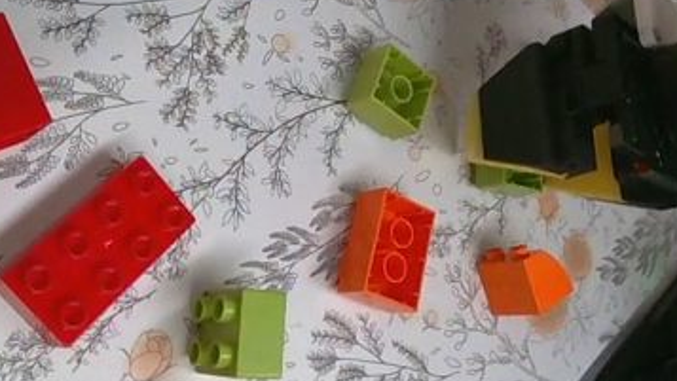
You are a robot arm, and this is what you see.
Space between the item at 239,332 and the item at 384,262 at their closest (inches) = 1.8
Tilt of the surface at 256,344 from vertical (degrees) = 88
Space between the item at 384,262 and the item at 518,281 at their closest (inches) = 2.1
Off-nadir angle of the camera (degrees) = 38
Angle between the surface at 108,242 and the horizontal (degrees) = 0
